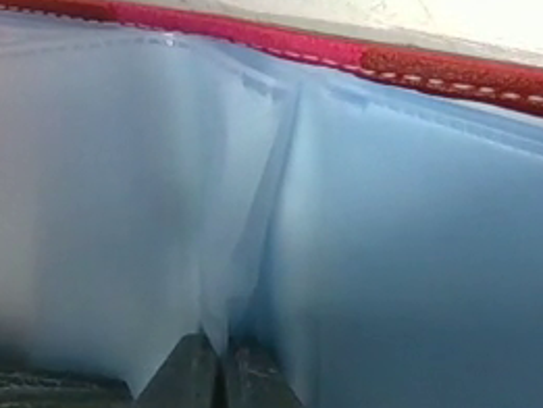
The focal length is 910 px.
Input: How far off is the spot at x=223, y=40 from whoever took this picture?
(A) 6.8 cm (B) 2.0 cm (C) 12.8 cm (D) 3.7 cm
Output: C
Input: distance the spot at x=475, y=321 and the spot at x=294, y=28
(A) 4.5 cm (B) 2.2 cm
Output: A
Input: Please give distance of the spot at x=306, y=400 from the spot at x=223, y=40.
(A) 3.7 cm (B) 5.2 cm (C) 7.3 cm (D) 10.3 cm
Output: B
